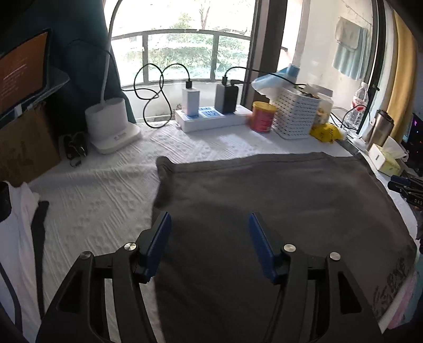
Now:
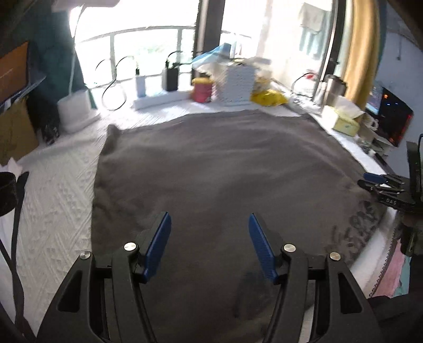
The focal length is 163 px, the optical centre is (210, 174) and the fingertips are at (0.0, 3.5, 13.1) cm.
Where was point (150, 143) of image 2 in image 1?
[216, 193]
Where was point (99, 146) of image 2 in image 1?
[147, 185]
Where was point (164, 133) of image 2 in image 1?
[233, 179]
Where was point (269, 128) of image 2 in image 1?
[336, 180]
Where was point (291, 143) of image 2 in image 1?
[355, 203]
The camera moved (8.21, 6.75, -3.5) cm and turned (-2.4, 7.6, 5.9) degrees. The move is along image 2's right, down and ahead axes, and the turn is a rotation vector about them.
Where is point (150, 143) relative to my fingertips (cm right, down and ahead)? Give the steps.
Match in image 1: (216, 193)
Lens distortion: too large to triangulate
Estimated depth: about 23.7 cm
Right of the camera: about -9.3 cm
Down from the camera: about -4.8 cm
Offset = (right, down, depth) - fingertips = (-9.3, -4.8, 23.7) - (0.0, 3.5, 13.1) = (-9.3, -8.3, 10.6) cm
Would the fingertips close on that exact spot? no
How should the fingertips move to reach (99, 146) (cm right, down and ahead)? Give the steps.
Match in image 1: (147, 185)
Lens distortion: too large to triangulate
Estimated depth: about 23.8 cm
Right of the camera: about -19.7 cm
Down from the camera: about -5.0 cm
Offset = (right, down, depth) - fingertips = (-19.7, -5.0, 23.8) - (0.0, 3.5, 13.1) = (-19.7, -8.5, 10.7) cm
Would the fingertips close on that exact spot? no
